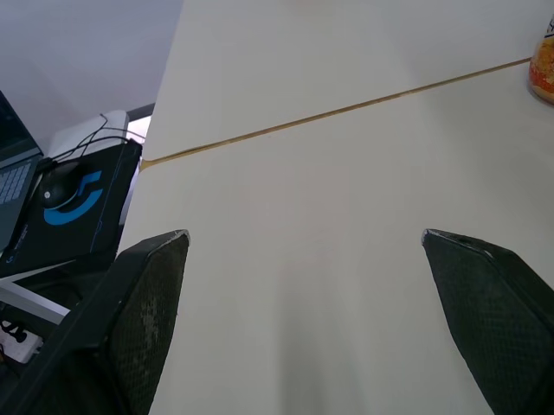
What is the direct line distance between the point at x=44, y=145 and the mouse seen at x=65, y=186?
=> 32.9 cm.
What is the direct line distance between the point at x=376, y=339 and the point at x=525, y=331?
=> 10.3 cm.
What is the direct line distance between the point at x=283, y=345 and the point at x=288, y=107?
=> 19.2 cm.
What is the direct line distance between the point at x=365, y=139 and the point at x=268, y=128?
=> 8.1 cm.
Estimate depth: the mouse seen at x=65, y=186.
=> 58.0 cm.
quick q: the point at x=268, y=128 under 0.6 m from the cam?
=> Yes.
